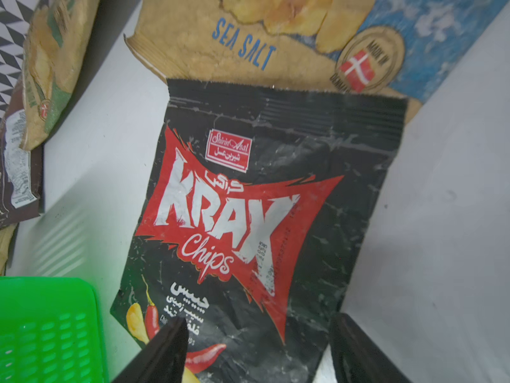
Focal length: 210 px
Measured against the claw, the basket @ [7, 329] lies left.
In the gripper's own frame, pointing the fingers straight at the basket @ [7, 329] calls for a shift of 0.173 metres left and 0.055 metres down.
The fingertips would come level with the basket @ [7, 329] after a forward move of 0.033 metres.
